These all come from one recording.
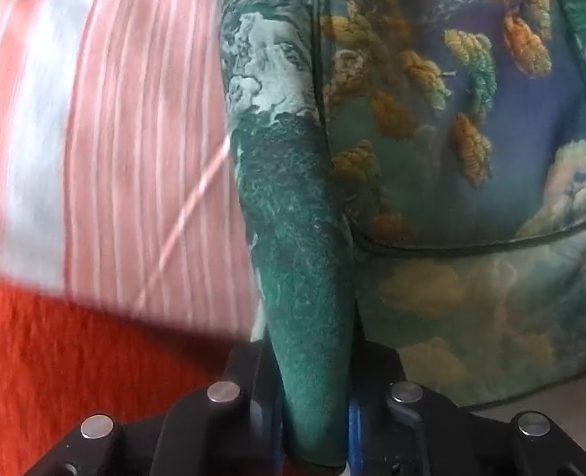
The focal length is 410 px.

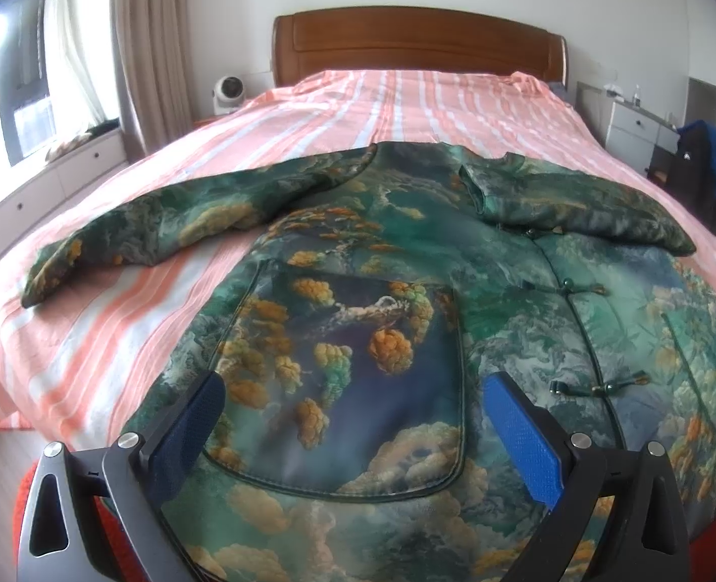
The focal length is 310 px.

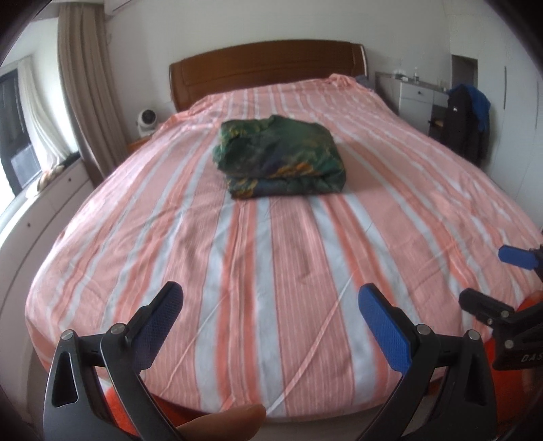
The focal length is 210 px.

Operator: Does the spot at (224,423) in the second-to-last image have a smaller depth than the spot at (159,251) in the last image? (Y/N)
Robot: Y
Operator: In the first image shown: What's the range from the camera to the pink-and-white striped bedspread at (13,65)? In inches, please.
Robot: 6.0 inches
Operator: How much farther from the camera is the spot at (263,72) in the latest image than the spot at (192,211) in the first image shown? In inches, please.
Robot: 49.6 inches
